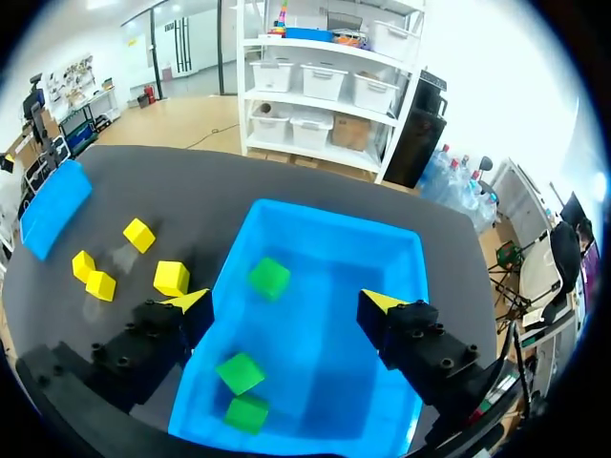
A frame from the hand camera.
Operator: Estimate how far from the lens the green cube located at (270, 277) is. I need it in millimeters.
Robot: 186
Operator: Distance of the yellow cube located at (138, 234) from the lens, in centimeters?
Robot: 20.2
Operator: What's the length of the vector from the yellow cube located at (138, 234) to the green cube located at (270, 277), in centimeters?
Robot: 17.9
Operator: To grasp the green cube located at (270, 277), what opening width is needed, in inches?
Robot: 1.4
